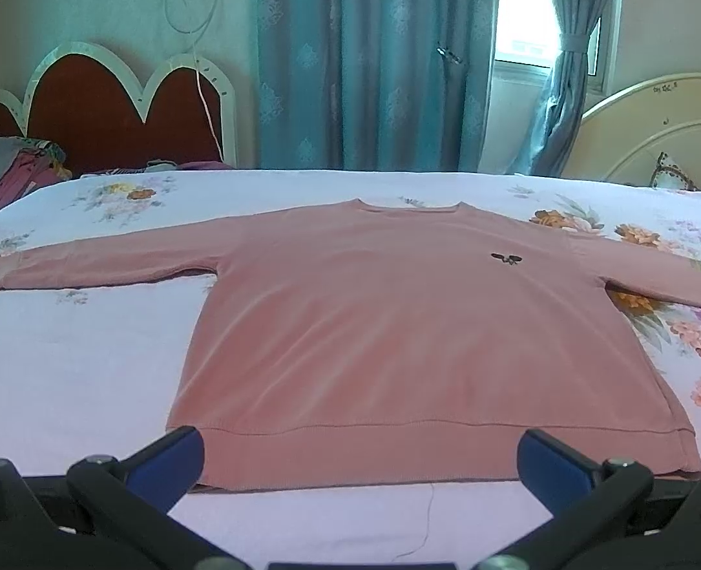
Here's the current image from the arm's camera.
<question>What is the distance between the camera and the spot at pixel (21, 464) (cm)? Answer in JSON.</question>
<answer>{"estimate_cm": 30.0}</answer>
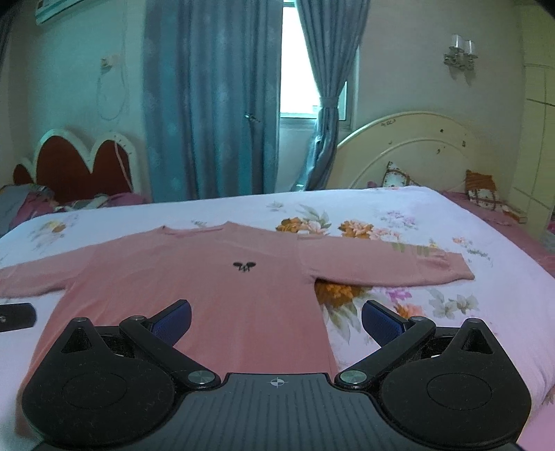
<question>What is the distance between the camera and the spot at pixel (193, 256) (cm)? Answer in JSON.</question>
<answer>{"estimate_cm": 52.4}</answer>
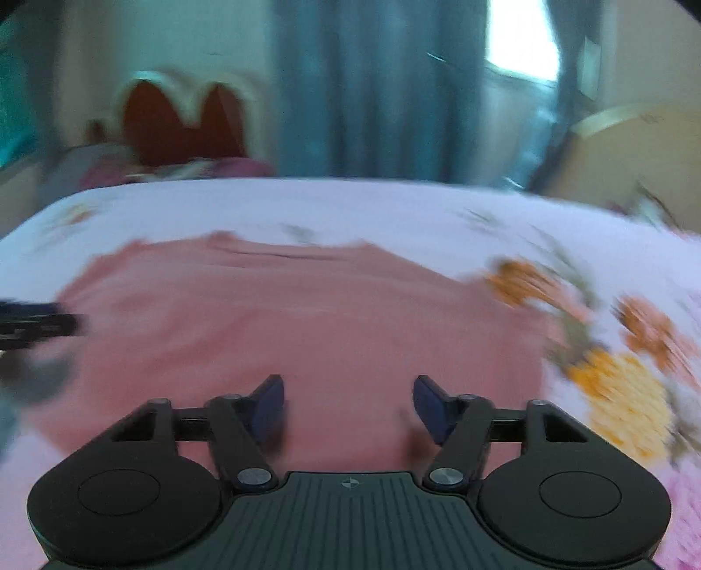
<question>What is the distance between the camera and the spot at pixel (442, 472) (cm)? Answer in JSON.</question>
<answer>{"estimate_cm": 5.9}</answer>
